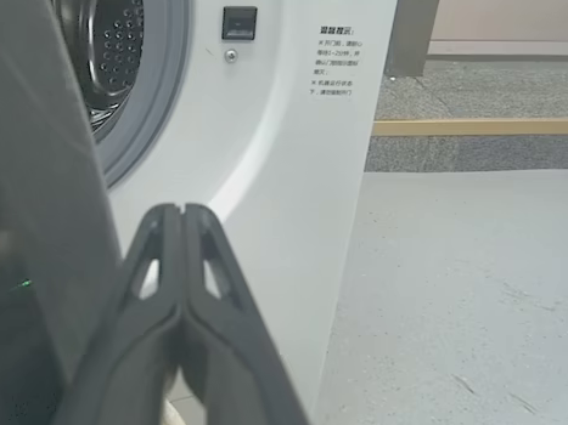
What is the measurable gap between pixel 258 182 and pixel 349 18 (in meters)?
0.128

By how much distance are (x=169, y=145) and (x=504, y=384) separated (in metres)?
0.592

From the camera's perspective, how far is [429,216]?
3.610ft

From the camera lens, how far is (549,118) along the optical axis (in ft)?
4.094

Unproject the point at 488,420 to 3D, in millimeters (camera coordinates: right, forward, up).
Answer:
(235, 761, -243)

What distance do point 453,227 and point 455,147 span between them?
21.0 centimetres

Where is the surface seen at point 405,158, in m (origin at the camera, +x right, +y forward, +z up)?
(0.234, 1.209, 0.106)

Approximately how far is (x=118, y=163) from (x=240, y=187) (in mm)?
89

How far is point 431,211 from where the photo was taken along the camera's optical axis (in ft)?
3.656

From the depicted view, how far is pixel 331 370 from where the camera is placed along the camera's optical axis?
78.2 cm

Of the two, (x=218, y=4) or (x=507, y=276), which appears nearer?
(x=218, y=4)

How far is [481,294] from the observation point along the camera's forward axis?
3.103 feet

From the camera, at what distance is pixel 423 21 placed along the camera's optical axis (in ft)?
4.341

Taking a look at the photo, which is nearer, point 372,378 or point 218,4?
point 218,4

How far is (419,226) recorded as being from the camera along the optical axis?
107.1cm

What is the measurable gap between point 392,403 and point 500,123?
681 mm

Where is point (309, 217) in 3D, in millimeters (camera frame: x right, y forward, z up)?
(18, 451, -4)

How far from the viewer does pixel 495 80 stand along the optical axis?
1.370m

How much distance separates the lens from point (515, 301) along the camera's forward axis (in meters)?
0.943

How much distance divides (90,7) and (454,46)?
102.2 centimetres
